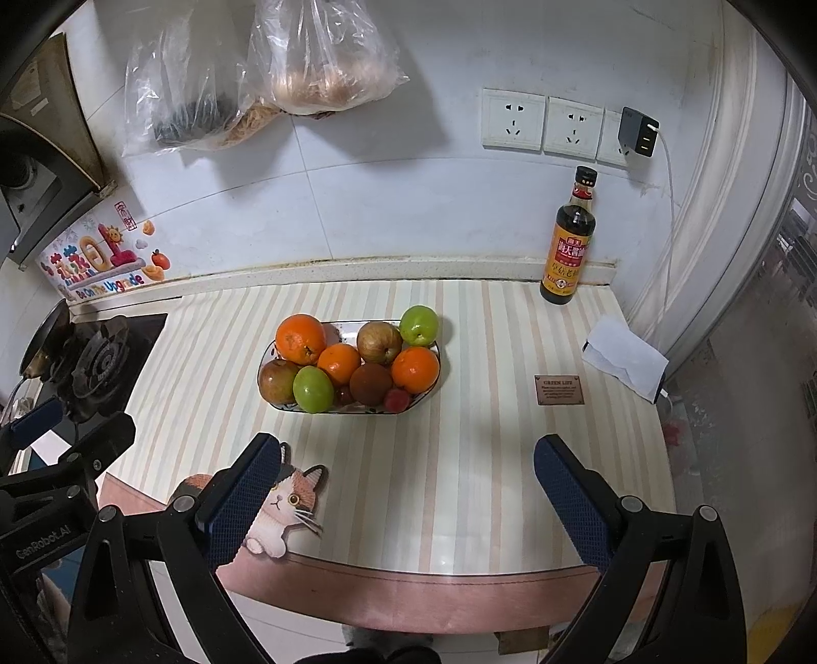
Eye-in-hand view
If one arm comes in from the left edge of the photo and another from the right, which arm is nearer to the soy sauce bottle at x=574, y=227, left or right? Right.
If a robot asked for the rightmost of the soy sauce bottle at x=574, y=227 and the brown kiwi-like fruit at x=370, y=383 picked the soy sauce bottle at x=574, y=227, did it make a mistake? No.
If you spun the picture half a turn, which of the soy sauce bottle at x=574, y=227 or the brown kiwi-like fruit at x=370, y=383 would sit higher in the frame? The brown kiwi-like fruit.
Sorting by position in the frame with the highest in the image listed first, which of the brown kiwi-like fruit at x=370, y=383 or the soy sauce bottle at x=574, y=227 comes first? The soy sauce bottle.
